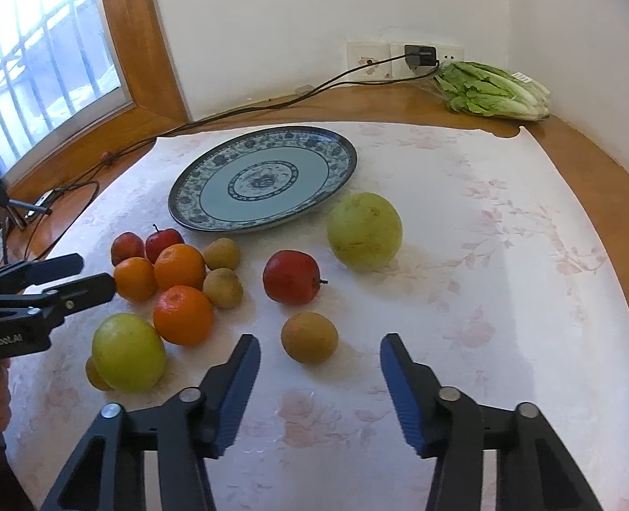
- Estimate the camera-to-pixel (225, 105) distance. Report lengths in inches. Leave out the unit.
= 19.4
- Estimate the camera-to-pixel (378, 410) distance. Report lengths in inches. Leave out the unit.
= 4.6
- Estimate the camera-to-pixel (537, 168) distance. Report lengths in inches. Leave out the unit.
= 8.8
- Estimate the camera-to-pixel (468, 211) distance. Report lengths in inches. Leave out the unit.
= 7.6
